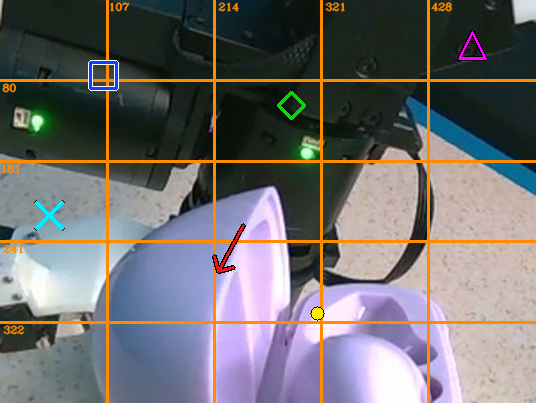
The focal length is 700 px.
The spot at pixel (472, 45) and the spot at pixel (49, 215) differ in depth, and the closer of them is the spot at pixel (472, 45).
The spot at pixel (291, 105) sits 209 millimeters from the camera.
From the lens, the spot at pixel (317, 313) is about 85 millimeters away.
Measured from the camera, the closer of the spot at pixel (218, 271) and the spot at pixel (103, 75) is the spot at pixel (218, 271).
